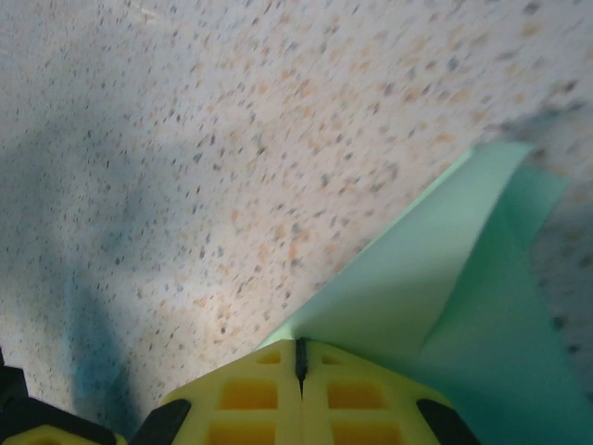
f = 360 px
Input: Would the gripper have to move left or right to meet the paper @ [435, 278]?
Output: Right
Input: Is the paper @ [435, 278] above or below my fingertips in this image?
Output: Above
